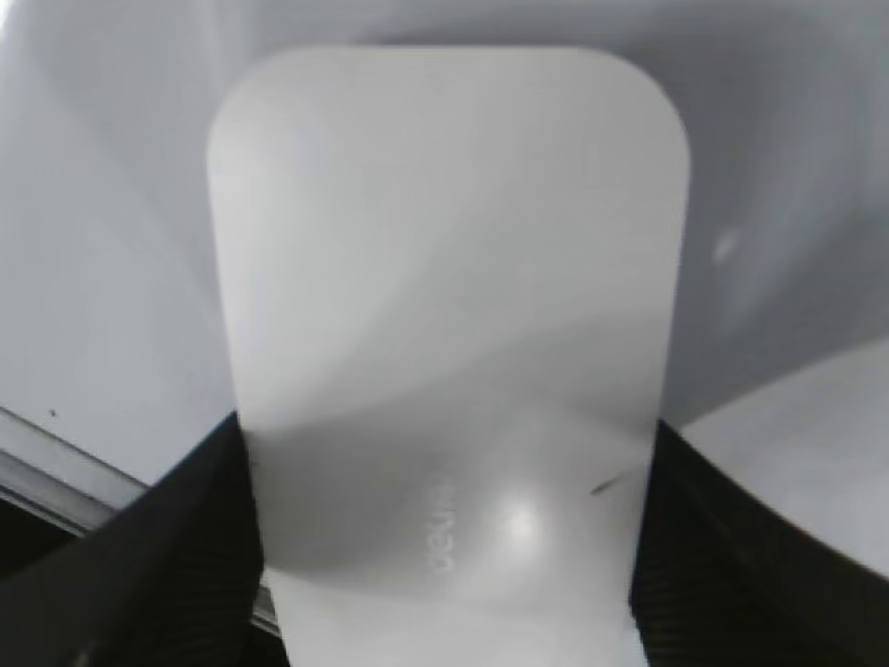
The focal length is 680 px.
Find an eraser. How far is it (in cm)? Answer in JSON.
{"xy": [446, 306], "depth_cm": 9.3}
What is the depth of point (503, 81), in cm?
8.1
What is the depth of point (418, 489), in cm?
10.5
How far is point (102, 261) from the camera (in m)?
0.129
